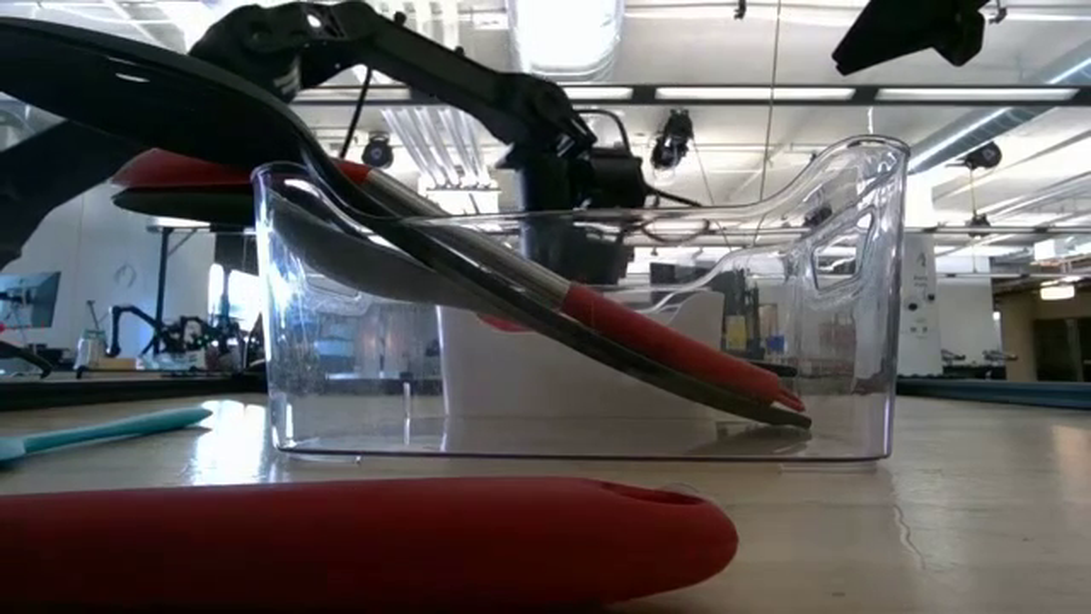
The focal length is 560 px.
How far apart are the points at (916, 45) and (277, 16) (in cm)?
50.1
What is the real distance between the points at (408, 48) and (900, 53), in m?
0.411
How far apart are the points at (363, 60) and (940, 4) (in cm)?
46.2
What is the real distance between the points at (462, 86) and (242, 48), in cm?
18.3
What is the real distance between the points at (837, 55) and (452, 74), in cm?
32.8
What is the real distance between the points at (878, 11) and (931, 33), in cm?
4.7
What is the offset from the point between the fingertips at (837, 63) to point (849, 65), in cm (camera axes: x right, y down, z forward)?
1.1, 0.0, 0.2
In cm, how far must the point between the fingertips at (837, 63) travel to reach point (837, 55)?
1.2
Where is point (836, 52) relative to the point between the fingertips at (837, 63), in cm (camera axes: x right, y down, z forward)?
-0.7, -0.5, -1.0
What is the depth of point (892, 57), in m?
0.436
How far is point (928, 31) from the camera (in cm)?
42.0
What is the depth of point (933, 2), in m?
0.382
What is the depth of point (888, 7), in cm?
40.6
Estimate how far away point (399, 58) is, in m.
0.505
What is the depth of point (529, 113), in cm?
53.6
